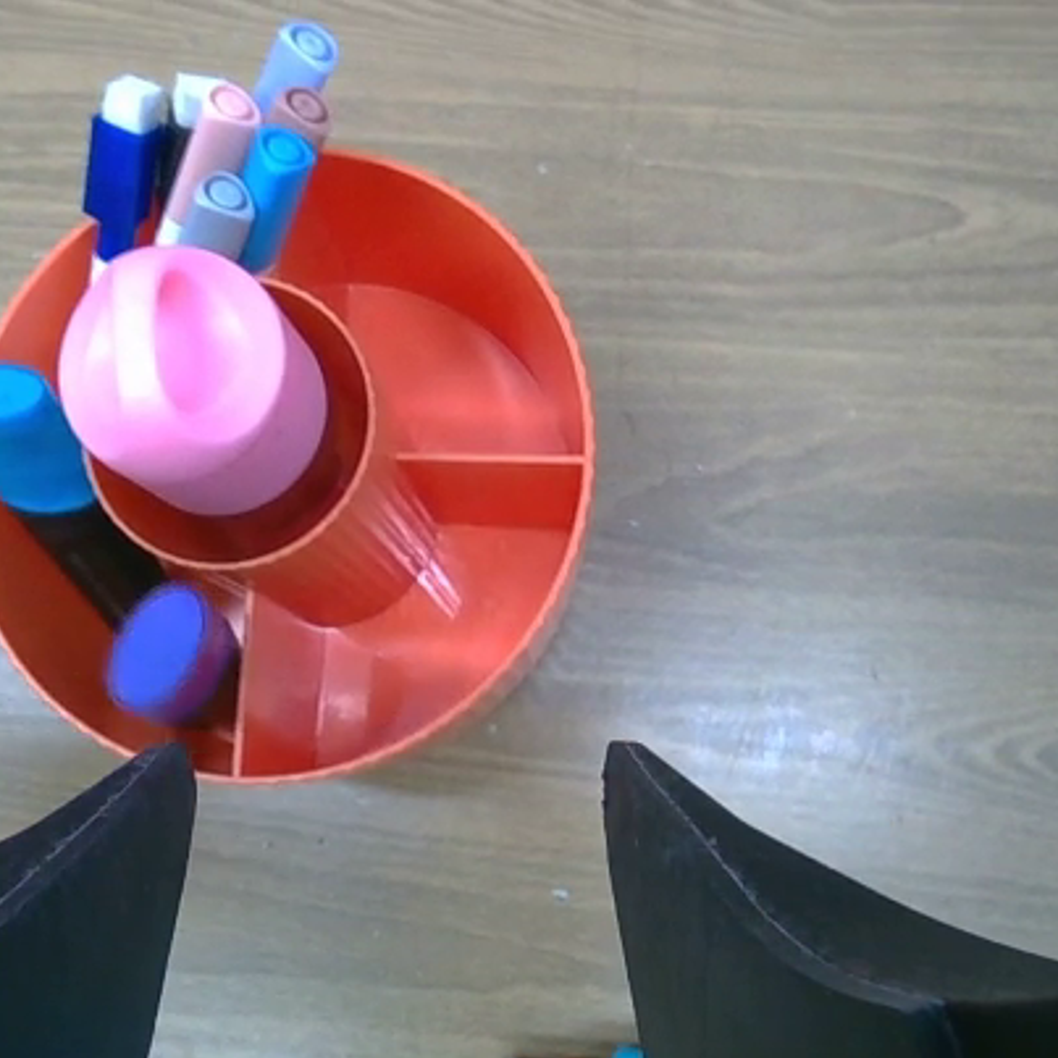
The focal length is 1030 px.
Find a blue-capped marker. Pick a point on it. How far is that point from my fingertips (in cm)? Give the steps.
Where the fingertips would meet: pixel (392, 769), depth ≈ 14.9 cm
Blue-capped marker: pixel (174, 647), depth ≈ 22.8 cm
Forward = object depth - fingertip depth = 22.8 - 14.9 = 7.9 cm
Right of the fingertips ≈ -5.1 cm
Down from the fingertips ≈ -1.6 cm
Straight-line distance = √(forward² + right² + down²) = √(7.9² + (-5.1)² + (-1.6)²) = 9.5 cm
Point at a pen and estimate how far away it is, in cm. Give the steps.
Position in the image: (127, 127)
Edge pixels: (87, 171), (152, 181)
Span in the image = √((152 - 87)² + (181 - 171)²) = 66 px
Actual span ≈ 1.4 cm
Depth = focal length × actual span / span in the image = 1030 × 1.4 / 66 = 21.8 cm
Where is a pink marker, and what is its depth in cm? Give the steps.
Position in the image: (192, 389)
Edge pixels: (79, 303), (310, 457)
Span in the image = √((310 - 79)² + (457 - 303)²) = 278 px
Actual span ≈ 4.8 cm
Depth = focal length × actual span / span in the image = 1030 × 4.8 / 278 = 17.8 cm
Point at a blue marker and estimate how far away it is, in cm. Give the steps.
Position in the image: (303, 56)
Edge pixels: (269, 57), (325, 85)
Span in the image = √((325 - 269)² + (85 - 57)²) = 63 px
Actual span ≈ 1.3 cm
Depth = focal length × actual span / span in the image = 1030 × 1.3 / 63 = 21.3 cm
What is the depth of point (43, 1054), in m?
0.094
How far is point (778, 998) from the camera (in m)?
0.075
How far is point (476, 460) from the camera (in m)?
0.227
